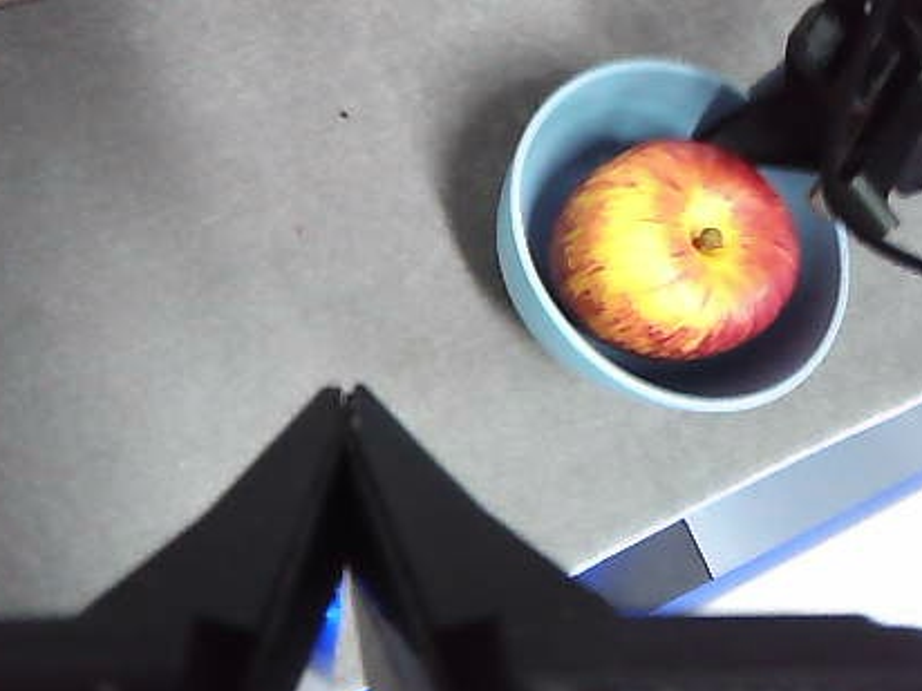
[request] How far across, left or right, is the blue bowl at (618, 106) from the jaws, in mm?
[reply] right by 96 mm
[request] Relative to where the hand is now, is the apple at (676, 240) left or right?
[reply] right
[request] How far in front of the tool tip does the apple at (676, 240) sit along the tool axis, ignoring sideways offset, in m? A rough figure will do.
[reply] 0.18 m
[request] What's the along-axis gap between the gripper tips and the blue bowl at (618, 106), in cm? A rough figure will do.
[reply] 23 cm
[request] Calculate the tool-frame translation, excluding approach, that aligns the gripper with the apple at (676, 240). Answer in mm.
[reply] right by 105 mm, down by 48 mm
